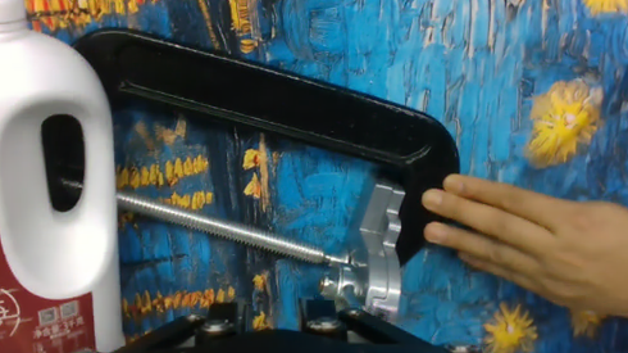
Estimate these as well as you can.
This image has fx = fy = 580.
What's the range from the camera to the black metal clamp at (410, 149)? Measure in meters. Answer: 0.412m
